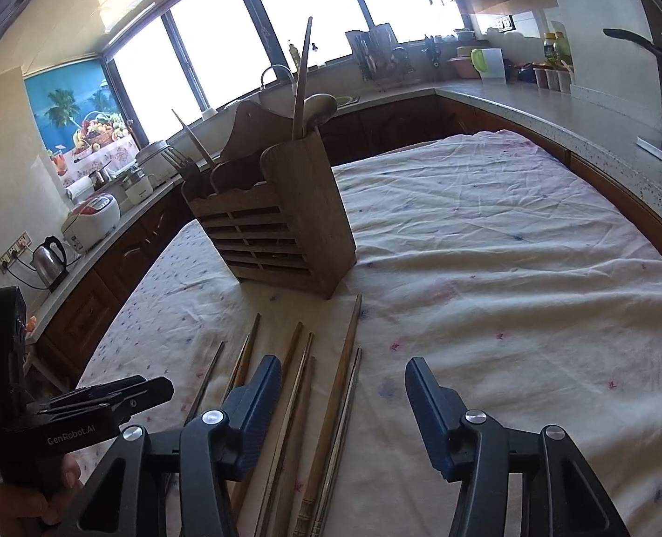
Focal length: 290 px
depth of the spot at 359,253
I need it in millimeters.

It's 292 mm away.

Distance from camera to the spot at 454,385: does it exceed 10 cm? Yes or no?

yes

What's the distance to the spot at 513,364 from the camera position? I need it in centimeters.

14.5 cm, roughly.

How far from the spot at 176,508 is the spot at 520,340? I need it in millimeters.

Around 271 mm.

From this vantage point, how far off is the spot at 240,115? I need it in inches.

9.7 in, roughly.

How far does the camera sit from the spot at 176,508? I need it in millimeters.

That's 129 mm.

